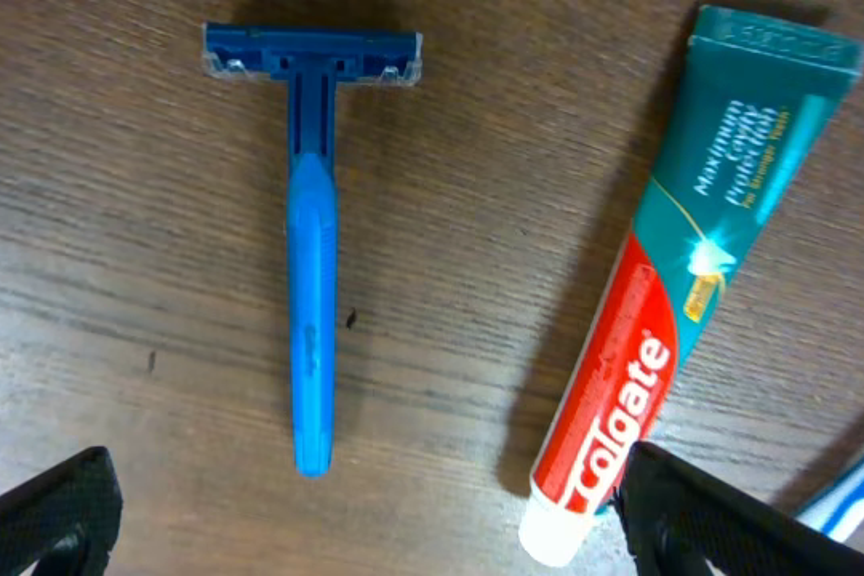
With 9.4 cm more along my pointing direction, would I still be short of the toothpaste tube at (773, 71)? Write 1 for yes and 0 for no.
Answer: 0
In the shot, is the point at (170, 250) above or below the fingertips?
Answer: above
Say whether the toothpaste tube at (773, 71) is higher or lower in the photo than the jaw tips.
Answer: higher
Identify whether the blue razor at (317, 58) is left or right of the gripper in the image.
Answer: left
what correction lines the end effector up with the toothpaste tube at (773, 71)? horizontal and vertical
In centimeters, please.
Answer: right 8.4 cm, up 6.6 cm
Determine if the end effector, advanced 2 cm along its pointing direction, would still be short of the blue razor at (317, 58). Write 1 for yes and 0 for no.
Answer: 1
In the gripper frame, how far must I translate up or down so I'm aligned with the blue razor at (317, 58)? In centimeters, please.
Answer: up 6.8 cm
